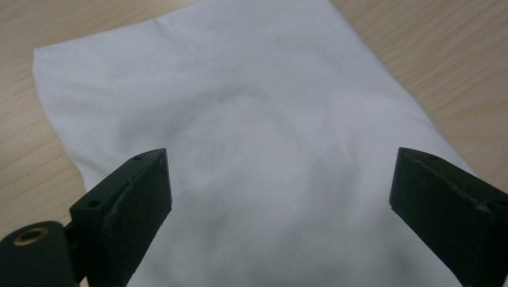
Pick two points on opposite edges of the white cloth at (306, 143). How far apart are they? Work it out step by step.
Real size ≈ 20.2 cm
Opposite edges: (64, 143), (447, 143)
Apparent size = 447 - 64 = 383 px
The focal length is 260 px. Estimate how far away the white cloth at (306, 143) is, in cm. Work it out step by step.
Depth = focal length * real size / apparent size = 260 * 20.2 / 383 = 13.7 cm
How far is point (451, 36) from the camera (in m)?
0.163
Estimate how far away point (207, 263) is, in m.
0.118
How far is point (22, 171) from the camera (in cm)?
14.2
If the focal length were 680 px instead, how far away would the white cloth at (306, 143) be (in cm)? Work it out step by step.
Depth = focal length * real size / apparent size = 680 * 20.2 / 383 = 35.9 cm
